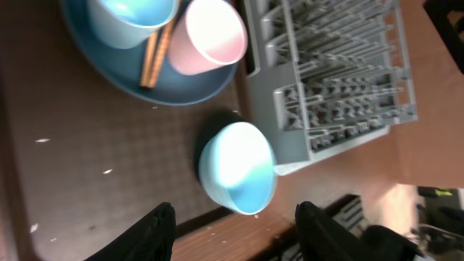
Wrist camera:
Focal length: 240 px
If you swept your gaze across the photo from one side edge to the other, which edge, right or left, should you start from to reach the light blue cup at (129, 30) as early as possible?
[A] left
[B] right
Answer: [A]
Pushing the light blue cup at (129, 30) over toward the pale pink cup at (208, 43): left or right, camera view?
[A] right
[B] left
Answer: [A]
